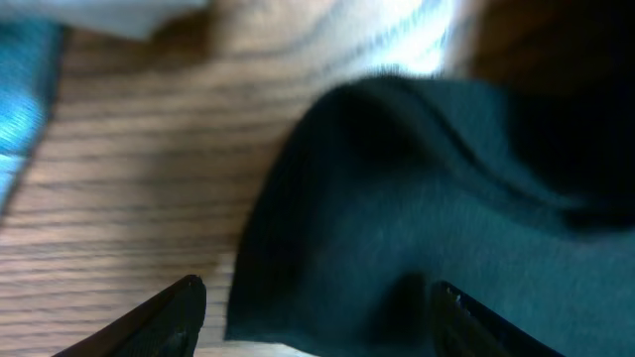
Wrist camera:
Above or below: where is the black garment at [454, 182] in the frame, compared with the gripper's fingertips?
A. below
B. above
B

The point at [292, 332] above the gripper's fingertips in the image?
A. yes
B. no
B

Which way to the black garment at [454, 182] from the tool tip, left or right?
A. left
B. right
B

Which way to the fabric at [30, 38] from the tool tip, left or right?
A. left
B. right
A

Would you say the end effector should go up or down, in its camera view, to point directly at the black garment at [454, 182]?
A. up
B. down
A

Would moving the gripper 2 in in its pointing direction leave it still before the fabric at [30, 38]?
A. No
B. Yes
A

